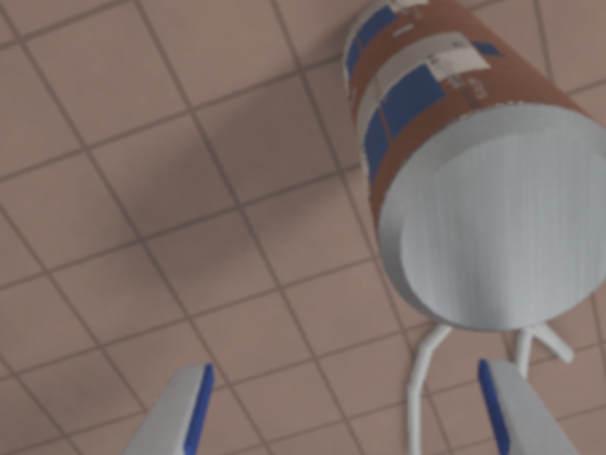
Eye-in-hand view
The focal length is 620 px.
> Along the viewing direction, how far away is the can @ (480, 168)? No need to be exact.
The depth is 11 cm.
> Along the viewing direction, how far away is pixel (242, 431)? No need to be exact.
The depth is 34 cm.
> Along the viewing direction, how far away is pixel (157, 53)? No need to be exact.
The depth is 24 cm.
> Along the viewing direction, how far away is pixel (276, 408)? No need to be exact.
The depth is 33 cm.
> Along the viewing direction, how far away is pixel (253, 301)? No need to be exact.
The depth is 29 cm.
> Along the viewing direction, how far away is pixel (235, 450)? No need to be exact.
The depth is 34 cm.
